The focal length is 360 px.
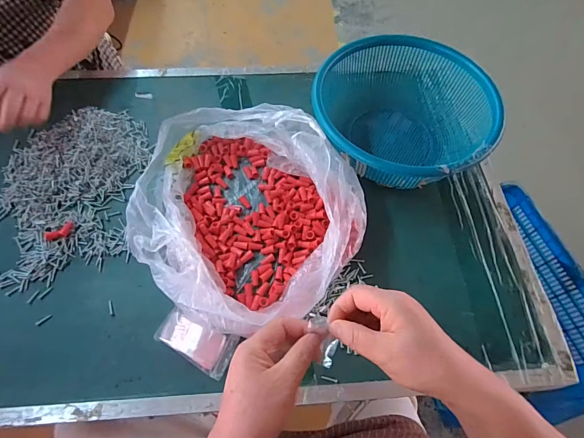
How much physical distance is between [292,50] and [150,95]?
1.32 metres

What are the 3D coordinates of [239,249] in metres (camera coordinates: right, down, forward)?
(-0.080, 0.045, 0.542)

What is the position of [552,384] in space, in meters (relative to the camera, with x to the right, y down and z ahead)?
(0.339, 0.216, 0.489)

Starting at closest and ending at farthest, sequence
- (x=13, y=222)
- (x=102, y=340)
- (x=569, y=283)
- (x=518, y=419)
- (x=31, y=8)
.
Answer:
(x=518, y=419) < (x=102, y=340) < (x=13, y=222) < (x=31, y=8) < (x=569, y=283)

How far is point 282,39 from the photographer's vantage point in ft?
6.08

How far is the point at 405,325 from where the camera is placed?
30.3 cm

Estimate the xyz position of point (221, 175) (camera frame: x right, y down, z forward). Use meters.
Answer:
(-0.119, -0.073, 0.601)

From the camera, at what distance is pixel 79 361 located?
46.6 centimetres

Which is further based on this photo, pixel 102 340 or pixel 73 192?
pixel 73 192

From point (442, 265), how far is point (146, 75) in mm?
646

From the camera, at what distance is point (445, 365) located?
288 millimetres

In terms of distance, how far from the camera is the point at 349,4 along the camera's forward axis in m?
2.13

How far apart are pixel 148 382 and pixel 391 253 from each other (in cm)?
38.3

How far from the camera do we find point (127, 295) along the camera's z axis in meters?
0.50

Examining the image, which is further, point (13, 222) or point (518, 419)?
point (13, 222)

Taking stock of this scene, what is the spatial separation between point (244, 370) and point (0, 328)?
1.276ft

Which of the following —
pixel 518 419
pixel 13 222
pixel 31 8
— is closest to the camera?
pixel 518 419

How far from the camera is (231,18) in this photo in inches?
77.13

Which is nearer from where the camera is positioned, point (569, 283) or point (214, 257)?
point (214, 257)

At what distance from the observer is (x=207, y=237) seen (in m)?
0.54

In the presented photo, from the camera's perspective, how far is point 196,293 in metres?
0.42

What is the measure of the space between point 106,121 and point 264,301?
42.8 cm

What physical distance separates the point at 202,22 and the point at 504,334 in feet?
6.71
